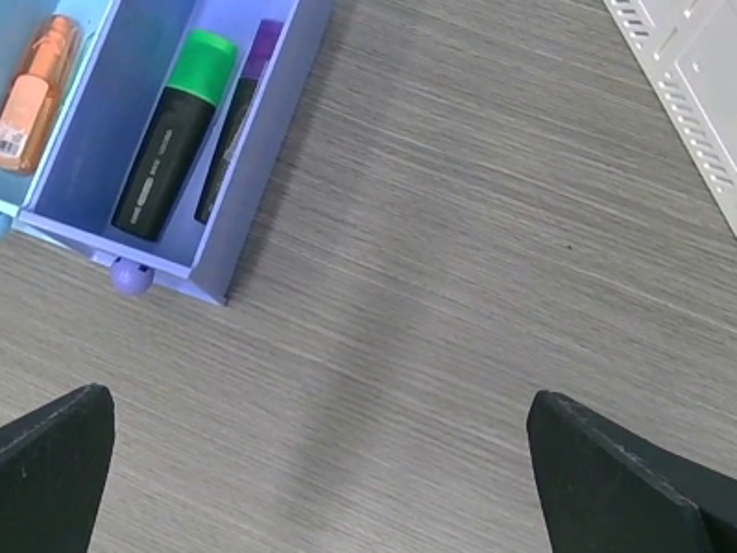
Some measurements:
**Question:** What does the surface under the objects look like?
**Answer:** It is a grey surface with a streaky, wood-like grain.

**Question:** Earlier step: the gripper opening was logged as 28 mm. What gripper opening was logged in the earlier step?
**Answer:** The gripper opening was logged as 28 mm.

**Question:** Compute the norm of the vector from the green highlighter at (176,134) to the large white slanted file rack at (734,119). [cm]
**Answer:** My estimate is 24.8 cm.

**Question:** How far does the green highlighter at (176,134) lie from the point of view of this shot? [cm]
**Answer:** Looks like 34.6 cm.

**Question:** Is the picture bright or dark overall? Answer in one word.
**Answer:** Bright

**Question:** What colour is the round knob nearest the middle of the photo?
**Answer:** The knob is purple-blue.

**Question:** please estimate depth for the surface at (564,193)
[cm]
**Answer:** Roughly 35.6 cm from the viewpoint.

